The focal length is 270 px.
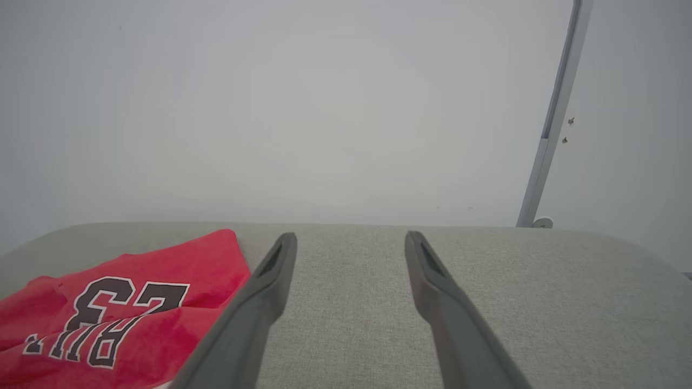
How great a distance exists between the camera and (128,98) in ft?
1.707

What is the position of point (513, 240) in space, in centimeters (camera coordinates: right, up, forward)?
(24.5, -6.7, 38.9)

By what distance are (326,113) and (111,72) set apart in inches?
16.50

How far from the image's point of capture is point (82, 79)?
508mm

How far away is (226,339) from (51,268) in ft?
1.742

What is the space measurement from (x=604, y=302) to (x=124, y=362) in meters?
0.466

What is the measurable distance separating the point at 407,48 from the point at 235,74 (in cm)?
31.1

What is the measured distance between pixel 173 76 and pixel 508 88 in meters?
0.614

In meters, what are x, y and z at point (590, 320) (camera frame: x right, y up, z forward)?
(0.242, -0.125, 0.257)

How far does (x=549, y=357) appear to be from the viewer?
0.738ft

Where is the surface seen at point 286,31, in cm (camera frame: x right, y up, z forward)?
(-10.0, 27.8, 45.7)

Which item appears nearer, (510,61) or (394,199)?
(510,61)

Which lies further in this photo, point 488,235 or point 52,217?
point 52,217

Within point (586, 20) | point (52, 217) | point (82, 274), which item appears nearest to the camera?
point (82, 274)

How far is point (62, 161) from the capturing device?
591mm

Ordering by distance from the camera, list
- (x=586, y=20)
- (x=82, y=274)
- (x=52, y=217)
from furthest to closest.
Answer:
(x=52, y=217), (x=586, y=20), (x=82, y=274)

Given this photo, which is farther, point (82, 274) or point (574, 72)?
point (574, 72)

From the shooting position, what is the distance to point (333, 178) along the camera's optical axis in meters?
0.571

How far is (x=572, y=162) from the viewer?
564 mm

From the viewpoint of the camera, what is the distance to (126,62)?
0.491 metres

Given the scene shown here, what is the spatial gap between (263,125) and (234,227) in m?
0.205

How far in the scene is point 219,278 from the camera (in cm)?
30.1

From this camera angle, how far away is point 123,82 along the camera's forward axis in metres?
0.508
